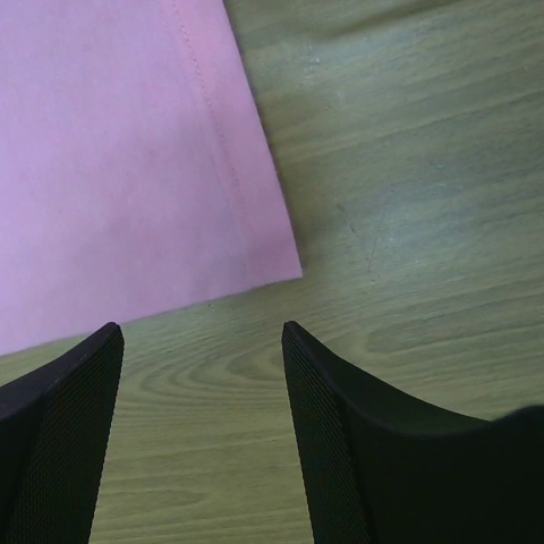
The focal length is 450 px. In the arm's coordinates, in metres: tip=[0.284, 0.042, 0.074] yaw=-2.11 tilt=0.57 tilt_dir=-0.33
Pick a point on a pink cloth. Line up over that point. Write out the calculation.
Pink cloth: at (64, 176)
Going straight down, the gripper lands at: (221, 280)
Error right in the image ≈ -0.067 m
Error up in the image ≈ 0.046 m
Image right, in the arm's axes = (cos(yaw), sin(yaw)) = (cos(-2.11), sin(-2.11)) = (-0.513, -0.858)
Image up, in the arm's axes = (-sin(yaw), cos(yaw)) = (0.858, -0.513)
Move = error right * image right + error up * image up = -0.067 * (-0.513, -0.858) + 0.046 * (0.858, -0.513) = (0.074, 0.034) m
Goal = tip + move = (0.284, 0.042) + (0.074, 0.034) = (0.358, 0.076) m
Length of the move = sqrt(0.074^2 + 0.034^2) = 0.081 m
Already lined up (within 0.02 m)? 0.081 >= 0.02, so no
